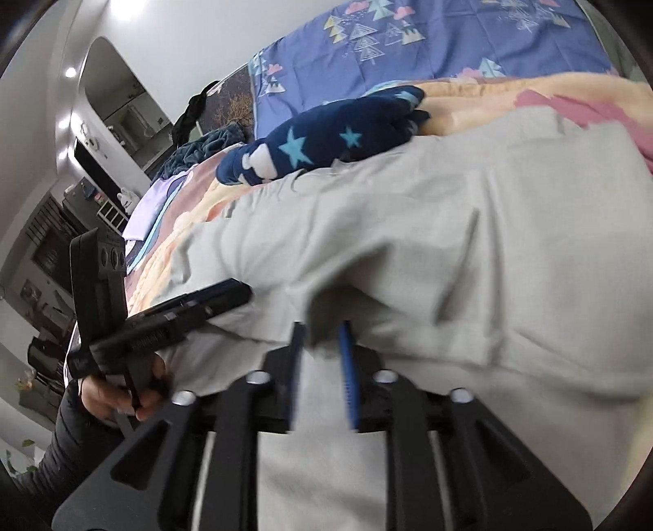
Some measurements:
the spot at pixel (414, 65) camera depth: 23.0 inches.
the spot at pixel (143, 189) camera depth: 94.6 inches.
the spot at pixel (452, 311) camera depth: 4.7 inches.
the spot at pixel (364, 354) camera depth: 3.8 inches.
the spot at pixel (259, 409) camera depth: 2.7 inches.
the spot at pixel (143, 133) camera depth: 101.9 inches.
